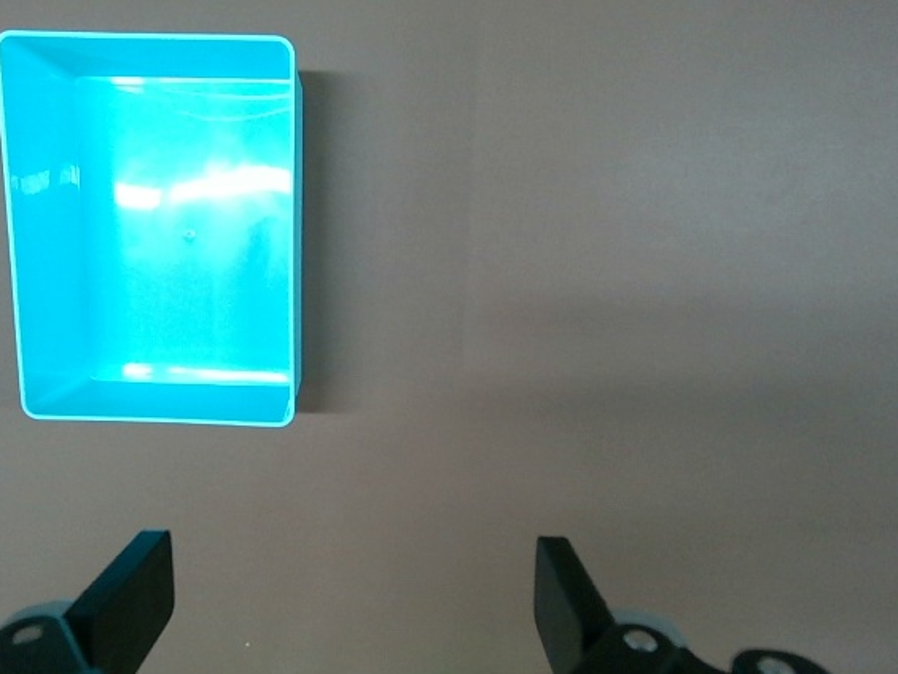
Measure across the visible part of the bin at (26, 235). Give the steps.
Actual span: about 31.2 cm
Edges: (145, 421), (149, 34)
Span in pixels = sqrt((149 - 145)^2 + (421 - 34)^2) = 387 px
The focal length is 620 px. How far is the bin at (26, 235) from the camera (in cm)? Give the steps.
Distance from the camera = focal length * actual span / span in pixels = 620 * 31.2 / 387 = 50.0 cm
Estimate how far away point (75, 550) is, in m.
0.656
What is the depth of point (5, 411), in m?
0.632
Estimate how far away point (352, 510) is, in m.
0.648
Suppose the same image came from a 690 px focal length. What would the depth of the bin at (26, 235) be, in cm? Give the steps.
Distance from the camera = focal length * actual span / span in pixels = 690 * 31.2 / 387 = 55.6 cm
